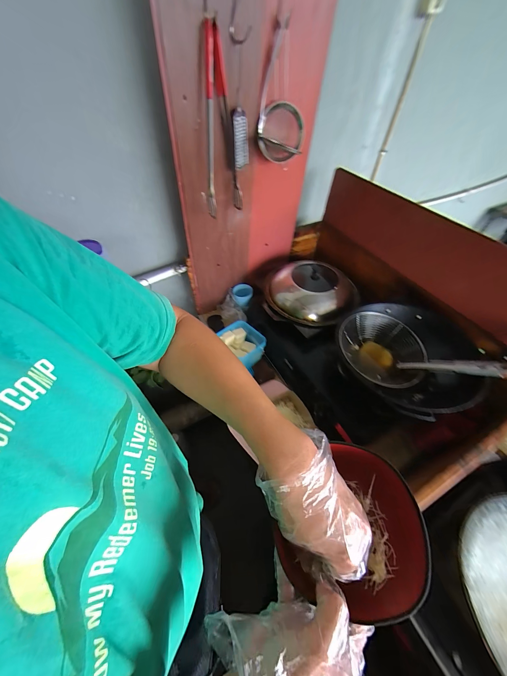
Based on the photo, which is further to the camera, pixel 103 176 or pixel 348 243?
pixel 348 243

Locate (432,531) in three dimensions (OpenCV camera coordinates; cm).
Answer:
(39.3, 42.6, 53.9)

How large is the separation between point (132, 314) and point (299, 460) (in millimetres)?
233

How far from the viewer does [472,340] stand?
0.641 m

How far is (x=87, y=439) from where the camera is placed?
205mm

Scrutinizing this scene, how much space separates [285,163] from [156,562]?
84.8cm

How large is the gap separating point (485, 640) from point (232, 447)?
1082mm

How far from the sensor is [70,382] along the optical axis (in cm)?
20.4

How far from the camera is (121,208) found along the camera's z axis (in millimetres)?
815

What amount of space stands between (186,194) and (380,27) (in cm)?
73.2

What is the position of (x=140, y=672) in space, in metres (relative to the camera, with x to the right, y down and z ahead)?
(-0.102, 0.300, 0.220)

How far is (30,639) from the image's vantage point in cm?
14.1

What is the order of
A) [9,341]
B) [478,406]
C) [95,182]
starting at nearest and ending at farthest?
[9,341] < [478,406] < [95,182]

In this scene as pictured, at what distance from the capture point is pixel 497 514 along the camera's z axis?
46.6cm

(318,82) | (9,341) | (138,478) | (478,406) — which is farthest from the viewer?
(318,82)

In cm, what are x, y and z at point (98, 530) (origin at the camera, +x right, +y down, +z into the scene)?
(-12.8, 16.0, 20.3)

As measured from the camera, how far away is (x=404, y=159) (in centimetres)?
115.3

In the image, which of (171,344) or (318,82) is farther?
(318,82)

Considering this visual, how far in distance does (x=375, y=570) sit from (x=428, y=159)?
5.604ft

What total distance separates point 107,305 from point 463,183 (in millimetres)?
2159

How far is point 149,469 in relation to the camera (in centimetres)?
26.8

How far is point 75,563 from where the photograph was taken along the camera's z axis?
192 millimetres

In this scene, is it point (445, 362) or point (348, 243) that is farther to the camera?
point (348, 243)
